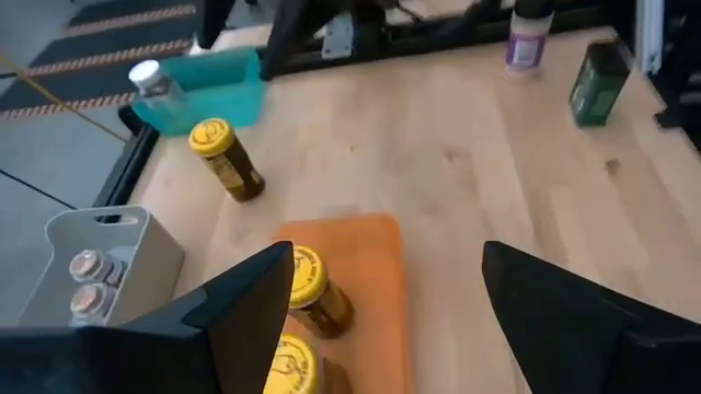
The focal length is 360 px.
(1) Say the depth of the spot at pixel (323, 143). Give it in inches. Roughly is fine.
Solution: It's 20 in away.
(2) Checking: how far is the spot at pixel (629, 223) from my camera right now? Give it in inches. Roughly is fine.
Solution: Depth: 14 in.
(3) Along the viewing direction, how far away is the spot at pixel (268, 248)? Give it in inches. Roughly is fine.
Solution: That's 4 in.
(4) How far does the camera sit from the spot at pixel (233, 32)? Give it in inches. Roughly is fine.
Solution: I'd say 29 in.
